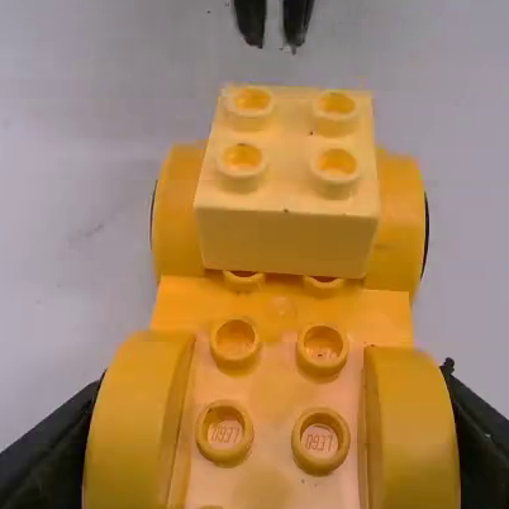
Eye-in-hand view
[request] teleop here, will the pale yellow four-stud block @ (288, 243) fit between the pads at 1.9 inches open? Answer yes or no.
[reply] yes
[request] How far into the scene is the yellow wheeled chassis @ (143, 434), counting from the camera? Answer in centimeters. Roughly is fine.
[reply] 7 centimeters
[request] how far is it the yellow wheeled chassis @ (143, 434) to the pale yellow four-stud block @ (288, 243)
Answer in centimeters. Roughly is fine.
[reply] 4 centimeters
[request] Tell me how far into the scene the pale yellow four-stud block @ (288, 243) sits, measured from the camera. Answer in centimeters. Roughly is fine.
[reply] 9 centimeters
